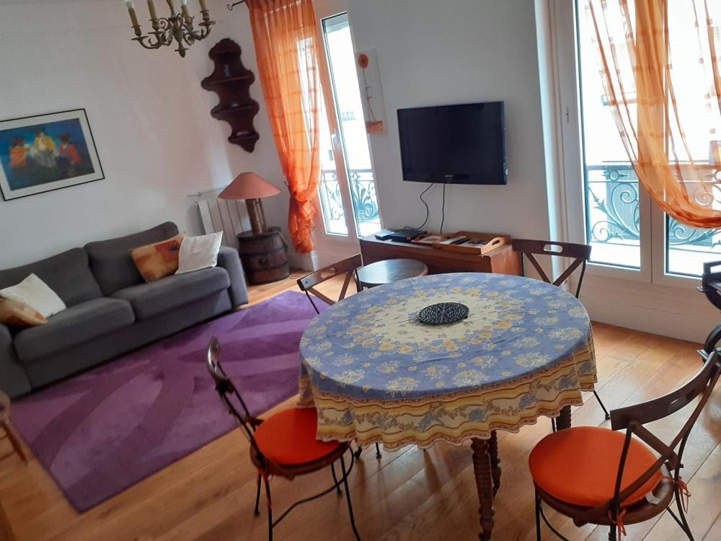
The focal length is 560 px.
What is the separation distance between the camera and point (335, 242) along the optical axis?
18.5 feet

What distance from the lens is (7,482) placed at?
301cm

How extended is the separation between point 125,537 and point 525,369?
75.2 inches

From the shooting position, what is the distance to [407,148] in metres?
4.24

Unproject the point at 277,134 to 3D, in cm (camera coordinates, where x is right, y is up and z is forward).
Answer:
(-78, 129, 529)

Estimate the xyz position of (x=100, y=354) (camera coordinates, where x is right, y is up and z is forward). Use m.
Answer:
(-1.98, -0.64, 4.25)

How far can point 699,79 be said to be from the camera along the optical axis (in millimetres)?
2684

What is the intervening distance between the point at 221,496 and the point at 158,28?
2.33 metres

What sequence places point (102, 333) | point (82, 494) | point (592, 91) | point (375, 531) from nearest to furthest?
point (375, 531)
point (82, 494)
point (592, 91)
point (102, 333)

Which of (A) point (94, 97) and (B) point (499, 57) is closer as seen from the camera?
(B) point (499, 57)

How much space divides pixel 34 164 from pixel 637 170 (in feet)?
14.9

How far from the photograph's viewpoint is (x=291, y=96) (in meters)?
5.02

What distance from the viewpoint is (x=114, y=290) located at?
477 centimetres

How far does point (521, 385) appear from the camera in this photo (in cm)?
177

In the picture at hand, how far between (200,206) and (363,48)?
2320 millimetres

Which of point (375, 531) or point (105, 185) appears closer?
point (375, 531)

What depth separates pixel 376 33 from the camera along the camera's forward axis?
421 centimetres

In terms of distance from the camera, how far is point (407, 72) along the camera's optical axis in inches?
162

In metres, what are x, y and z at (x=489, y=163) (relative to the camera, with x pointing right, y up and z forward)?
(0.87, 0.72, 3.73)

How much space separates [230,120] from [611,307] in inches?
157

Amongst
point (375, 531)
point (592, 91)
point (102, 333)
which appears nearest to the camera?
point (375, 531)

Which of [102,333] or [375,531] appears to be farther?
[102,333]

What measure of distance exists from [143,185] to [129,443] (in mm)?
2871
